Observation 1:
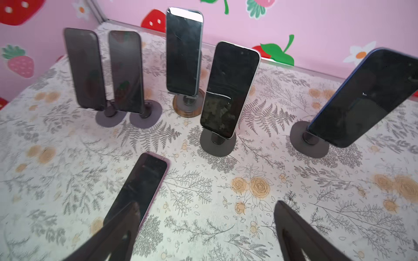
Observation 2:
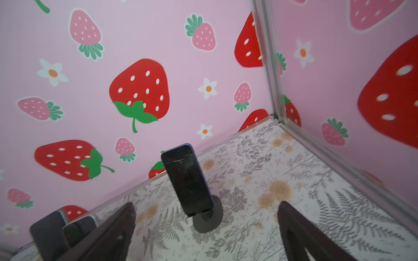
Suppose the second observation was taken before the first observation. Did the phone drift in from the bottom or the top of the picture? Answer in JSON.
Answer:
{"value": "the bottom"}
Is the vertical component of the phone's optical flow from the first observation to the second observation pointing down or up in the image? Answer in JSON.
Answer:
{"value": "down"}
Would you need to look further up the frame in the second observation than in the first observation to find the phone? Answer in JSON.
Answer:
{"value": "no"}
